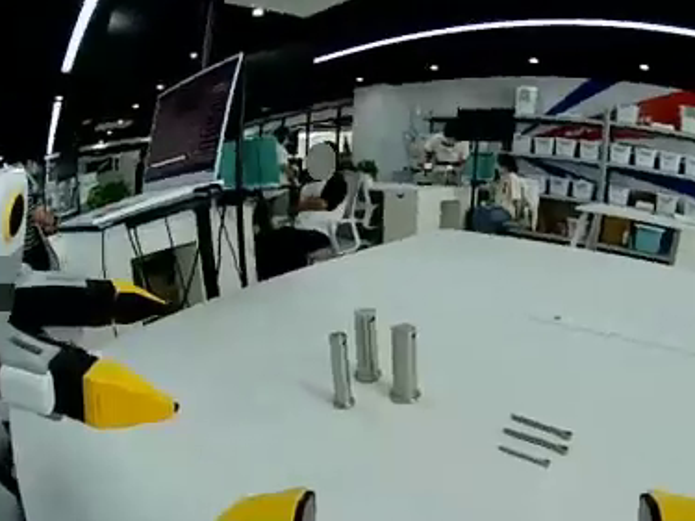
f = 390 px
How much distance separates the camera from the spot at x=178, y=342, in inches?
Approx. 15.9 in
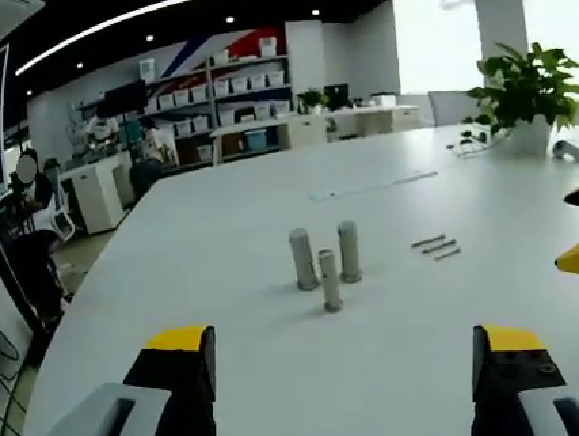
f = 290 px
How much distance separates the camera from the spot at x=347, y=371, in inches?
Approx. 7.6 in
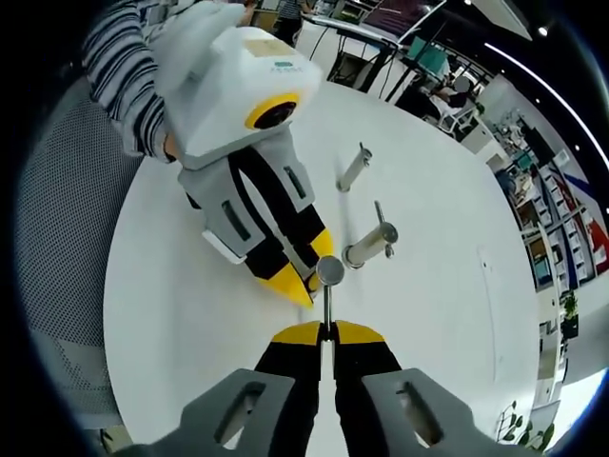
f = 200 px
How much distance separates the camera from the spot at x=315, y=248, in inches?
Approx. 5.9 in
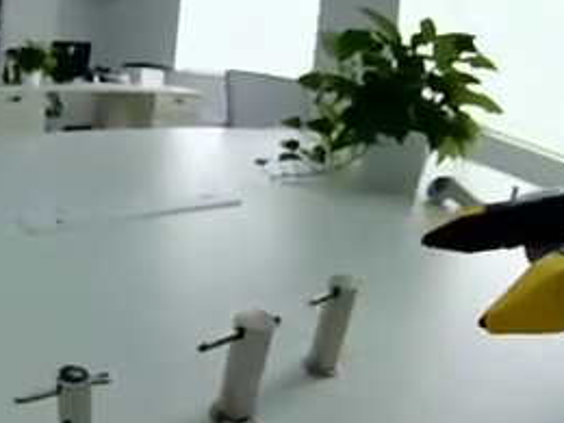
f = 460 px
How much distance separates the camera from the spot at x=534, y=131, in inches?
Approx. 86.9 in
